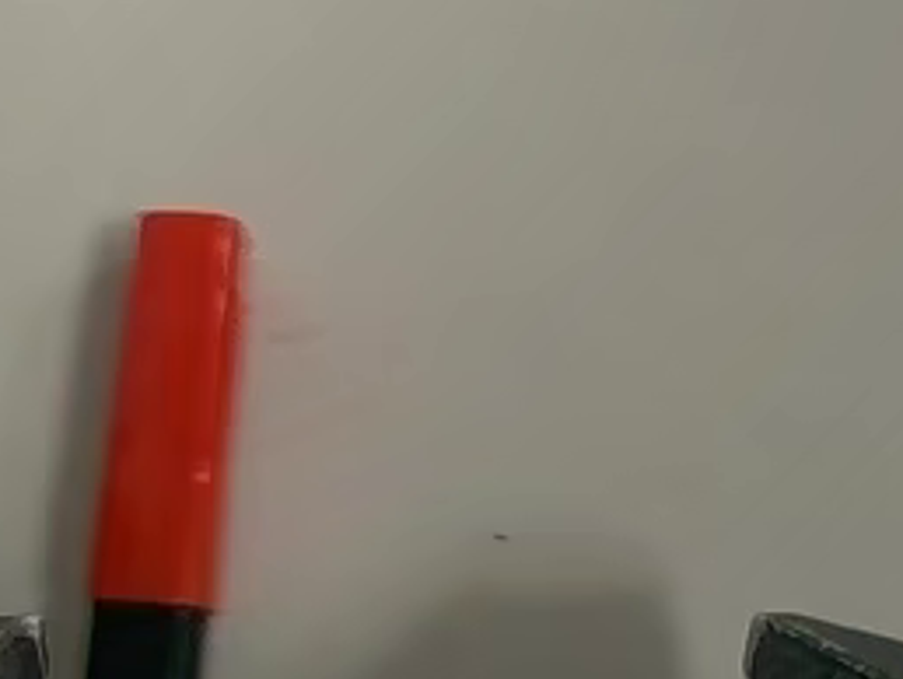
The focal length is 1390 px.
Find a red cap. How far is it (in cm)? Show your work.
Position in the image: (176, 400)
Opposite edges: (152, 602), (191, 212)
Apparent size = sqrt((191 - 152)^2 + (602 - 212)^2) = 392 px
True size: about 3.3 cm
Depth = focal length * true size / apparent size = 1390 * 3.3 / 392 = 11.7 cm
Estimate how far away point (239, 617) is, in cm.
11.5
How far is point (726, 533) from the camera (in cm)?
11.2
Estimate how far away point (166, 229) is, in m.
0.116
